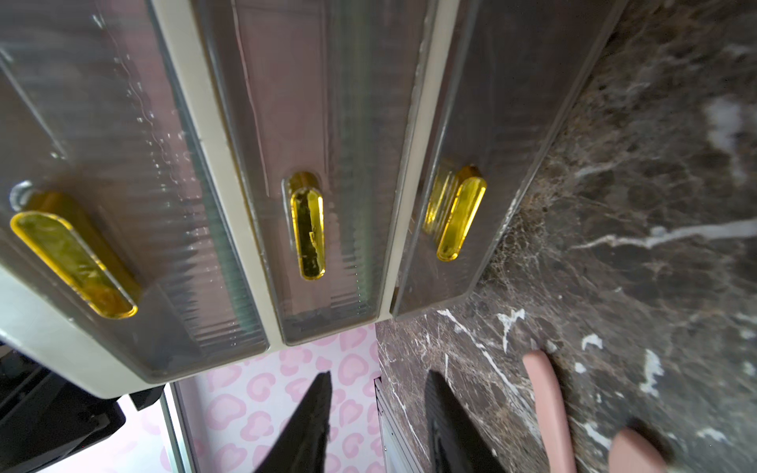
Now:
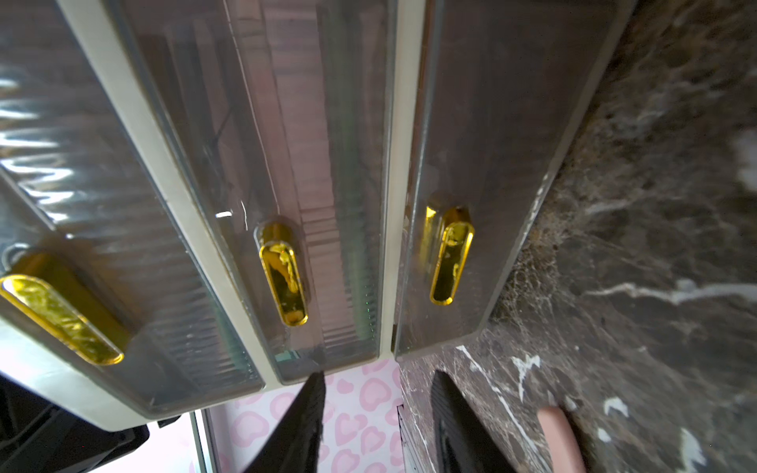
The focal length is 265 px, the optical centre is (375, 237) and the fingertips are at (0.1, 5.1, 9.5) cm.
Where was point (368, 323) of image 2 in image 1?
[371, 284]
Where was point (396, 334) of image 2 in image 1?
[397, 295]
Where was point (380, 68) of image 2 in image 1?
[420, 20]
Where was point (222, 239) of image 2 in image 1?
[250, 185]
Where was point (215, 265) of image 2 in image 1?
[238, 213]
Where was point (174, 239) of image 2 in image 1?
[199, 183]
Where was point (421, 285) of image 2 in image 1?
[427, 243]
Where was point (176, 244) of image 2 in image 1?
[201, 189]
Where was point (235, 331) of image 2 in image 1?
[248, 287]
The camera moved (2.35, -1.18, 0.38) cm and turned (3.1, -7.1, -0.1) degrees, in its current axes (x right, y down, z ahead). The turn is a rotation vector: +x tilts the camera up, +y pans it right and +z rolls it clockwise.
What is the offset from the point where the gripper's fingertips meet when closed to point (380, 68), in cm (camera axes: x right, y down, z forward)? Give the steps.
Same point in image 1: (420, 20)
Lens distortion: small
With the camera's turn undone = (420, 20) rotated by (-3.1, 7.1, 0.1) degrees = (452, 37)
Disparity in x = 452 − 380 = 72 px
Pixels from centre = 452 − 375 = 77 px
Depth = (focal length × move right − pixels from centre × move ahead) ÷ disparity = (265 × 2.35 − 77 × 0.38) ÷ 72 = (622.75 − 29.26) ÷ 72 = 593.49 ÷ 72 = 8.2 cm
Right of the camera ≈ 0.2 cm
Down from the camera ≈ -4.9 cm
Offset = (right, down, depth) − fingertips = (0.2, -4.9, 8.2) − (0.1, 5.1, 9.5) = (0.1, -10.0, -1.3) cm
Between the fingers? no
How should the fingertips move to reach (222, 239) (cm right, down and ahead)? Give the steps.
Same point in image 1: (250, 185)
Lens distortion: small
With the camera's turn undone = (250, 185) rotated by (-3.1, 7.1, 0.1) degrees = (289, 202)
Disparity in x = 289 − 222 = 67 px
Pixels from centre = 289 − 375 = -86 px
Depth = (focal length × move right − pixels from centre × move ahead) ÷ disparity = (265 × 2.35 − (-86) × 0.38) ÷ 67 = (622.75 − (-32.68)) ÷ 67 = 655.43 ÷ 67 = 9.8 cm
Right of the camera = (x − centre x) × depth ÷ focal length = (222 − 375) × 9.8 ÷ 265 = -5.7 cm
Down from the camera = (y − centre y) × depth ÷ focal length = (239 − 237) × 9.8 ÷ 265 = 0.1 cm
Offset = (right, down, depth) − fingertips = (-5.7, 0.1, 9.8) − (0.1, 5.1, 9.5) = (-5.8, -5.0, 0.3) cm
Between the fingers? no
